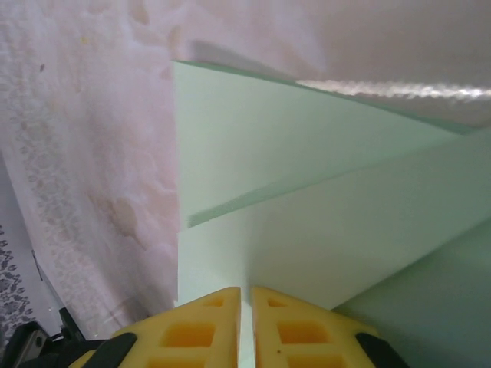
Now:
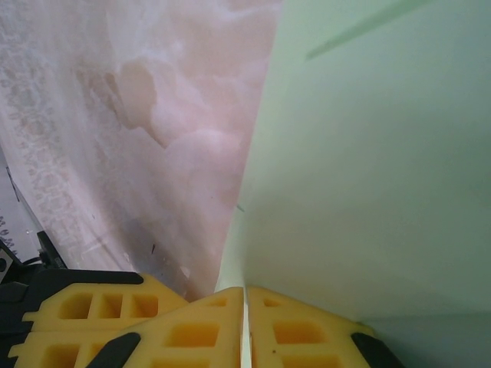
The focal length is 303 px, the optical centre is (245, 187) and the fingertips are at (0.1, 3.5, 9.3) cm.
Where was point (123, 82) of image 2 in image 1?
[118, 208]
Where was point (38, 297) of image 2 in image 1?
[64, 362]
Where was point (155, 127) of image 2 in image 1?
[138, 238]
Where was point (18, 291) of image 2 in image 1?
[52, 360]
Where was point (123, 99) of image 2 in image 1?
[118, 218]
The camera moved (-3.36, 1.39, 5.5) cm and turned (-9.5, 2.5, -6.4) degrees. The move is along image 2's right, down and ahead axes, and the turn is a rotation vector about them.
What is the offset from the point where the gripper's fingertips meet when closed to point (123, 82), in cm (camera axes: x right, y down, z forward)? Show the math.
Same point in image 1: (118, 208)
Lens distortion: small
With the camera's turn undone = (118, 208) rotated by (9.5, -2.5, 6.4) degrees = (103, 142)
Disparity in y = 142 - 82 = 60 px
Pixels from centre = 142 - 187 = -45 px
Depth = (focal length * move down - pixels from centre * move ahead) / disparity = (303 * 1.39 - (-45) * 5.5) / 60 = (421.17 - (-247.5)) / 60 = 668.67 / 60 = 11.1 cm
Right of the camera = (x - centre x) * depth / focal length = (123 - 245) * 11.1 / 303 = -4.5 cm
Down from the camera = (y - centre y) * depth / focal length = (82 - 187) * 11.1 / 303 = -3.8 cm
Offset = (right, down, depth) - fingertips = (-4.5, -3.8, 11.1) - (0.1, 3.5, 9.3) = (-4.6, -7.3, 1.8) cm
If I closed now, would that point be between the fingertips? no
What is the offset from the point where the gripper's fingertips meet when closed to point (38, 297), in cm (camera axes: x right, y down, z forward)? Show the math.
Same point in image 1: (64, 362)
Lens distortion: small, but the shift is too small to rely on once the turn is undone
Depth by eye: about 10.3 cm
Right of the camera = (x - centre x) * depth / focal length = (38 - 245) * 10.3 / 303 = -7.0 cm
Down from the camera = (y - centre y) * depth / focal length = (297 - 187) * 10.3 / 303 = 3.7 cm
Offset = (right, down, depth) - fingertips = (-7.0, 3.7, 10.3) - (0.1, 3.5, 9.3) = (-7.1, 0.2, 1.0) cm
If I closed now, would that point be between the fingertips? no
